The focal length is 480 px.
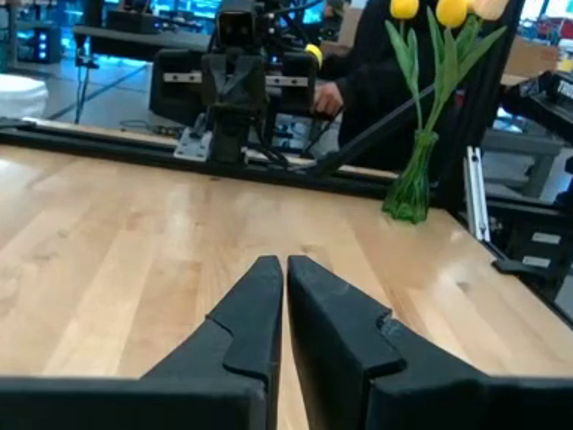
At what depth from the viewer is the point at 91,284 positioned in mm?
419

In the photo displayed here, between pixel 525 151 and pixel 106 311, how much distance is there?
2912 millimetres

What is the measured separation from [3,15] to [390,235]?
5.214 meters

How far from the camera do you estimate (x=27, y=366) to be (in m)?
0.315

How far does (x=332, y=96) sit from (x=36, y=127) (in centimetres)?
54.0

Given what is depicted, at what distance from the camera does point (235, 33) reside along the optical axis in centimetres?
55.1

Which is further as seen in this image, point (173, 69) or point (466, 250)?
point (466, 250)

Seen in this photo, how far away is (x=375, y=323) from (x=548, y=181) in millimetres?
3405

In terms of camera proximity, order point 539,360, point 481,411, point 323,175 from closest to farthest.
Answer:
1. point 481,411
2. point 539,360
3. point 323,175

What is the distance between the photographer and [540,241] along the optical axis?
2.778 ft

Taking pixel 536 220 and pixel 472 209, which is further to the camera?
pixel 536 220

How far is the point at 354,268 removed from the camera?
555 mm

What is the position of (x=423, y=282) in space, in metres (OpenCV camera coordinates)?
(0.149, 0.075, 0.553)

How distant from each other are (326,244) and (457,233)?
0.762ft

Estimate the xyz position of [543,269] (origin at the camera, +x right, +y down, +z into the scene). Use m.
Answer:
(0.431, 0.091, 0.860)

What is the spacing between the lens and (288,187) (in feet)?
2.523

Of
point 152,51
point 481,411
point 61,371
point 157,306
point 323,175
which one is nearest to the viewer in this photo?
point 481,411

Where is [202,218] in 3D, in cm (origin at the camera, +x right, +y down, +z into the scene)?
(-10.6, 0.5, 59.6)

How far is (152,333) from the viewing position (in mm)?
376

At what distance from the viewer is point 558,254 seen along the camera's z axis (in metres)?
0.855

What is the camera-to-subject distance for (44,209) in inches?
20.91

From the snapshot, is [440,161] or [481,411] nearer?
[481,411]

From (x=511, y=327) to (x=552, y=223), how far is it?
1.364ft
